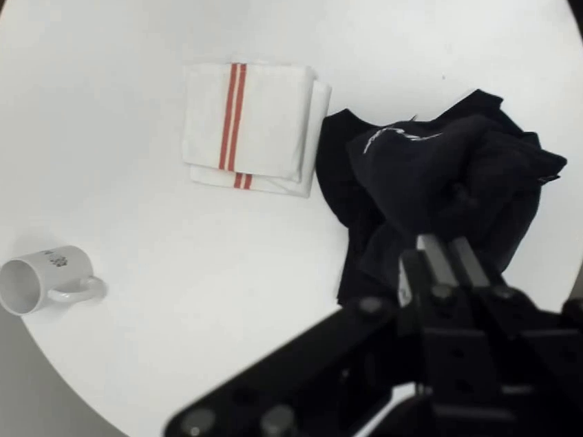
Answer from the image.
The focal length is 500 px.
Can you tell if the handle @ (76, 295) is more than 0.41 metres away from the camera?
yes
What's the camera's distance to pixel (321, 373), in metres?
0.100
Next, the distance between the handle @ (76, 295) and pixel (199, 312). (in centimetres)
17.3
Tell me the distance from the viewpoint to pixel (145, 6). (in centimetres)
72.0
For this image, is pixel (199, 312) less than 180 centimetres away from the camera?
yes
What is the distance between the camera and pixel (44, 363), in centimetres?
109.1
